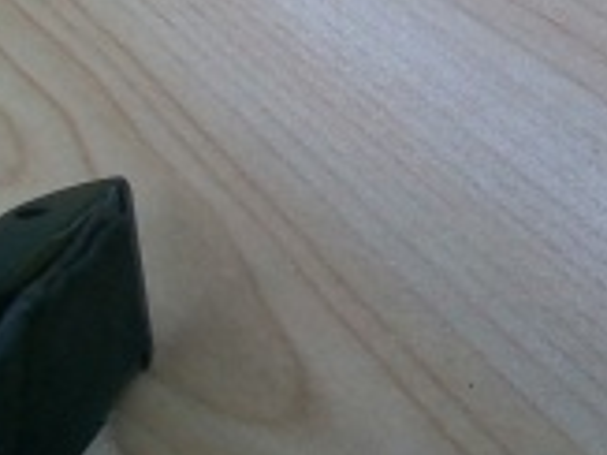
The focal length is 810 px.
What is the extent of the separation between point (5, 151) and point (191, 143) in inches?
0.98

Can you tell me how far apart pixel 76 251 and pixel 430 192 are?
0.046 m

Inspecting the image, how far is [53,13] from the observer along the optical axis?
12.5cm

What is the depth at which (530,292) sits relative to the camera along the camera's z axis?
9.7 centimetres

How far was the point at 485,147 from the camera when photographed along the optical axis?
105 mm

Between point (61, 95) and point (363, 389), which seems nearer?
point (363, 389)

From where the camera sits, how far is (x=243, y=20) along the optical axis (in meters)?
0.119

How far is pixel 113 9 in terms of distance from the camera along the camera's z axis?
0.123m

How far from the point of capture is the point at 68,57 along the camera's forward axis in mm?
121

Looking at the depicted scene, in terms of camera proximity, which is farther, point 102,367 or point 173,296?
point 173,296

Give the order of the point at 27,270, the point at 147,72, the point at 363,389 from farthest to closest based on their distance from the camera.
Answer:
the point at 147,72, the point at 363,389, the point at 27,270

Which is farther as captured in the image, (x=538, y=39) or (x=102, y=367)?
(x=538, y=39)

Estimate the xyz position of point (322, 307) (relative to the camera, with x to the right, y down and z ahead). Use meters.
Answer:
(0.003, 0.010, 0.102)

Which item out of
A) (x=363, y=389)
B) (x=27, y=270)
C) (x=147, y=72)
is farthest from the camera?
(x=147, y=72)

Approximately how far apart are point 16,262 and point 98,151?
4.5 cm

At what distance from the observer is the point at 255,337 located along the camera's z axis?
0.102 m

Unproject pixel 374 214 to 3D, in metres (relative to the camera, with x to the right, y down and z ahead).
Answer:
(0.009, -0.002, 0.105)

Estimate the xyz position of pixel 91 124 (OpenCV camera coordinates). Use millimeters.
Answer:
(-28, -14, 117)

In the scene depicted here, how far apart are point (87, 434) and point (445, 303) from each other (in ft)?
0.137

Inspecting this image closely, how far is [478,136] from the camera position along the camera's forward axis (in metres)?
0.106

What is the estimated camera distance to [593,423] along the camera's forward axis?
90 millimetres

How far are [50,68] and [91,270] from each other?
2.09 inches
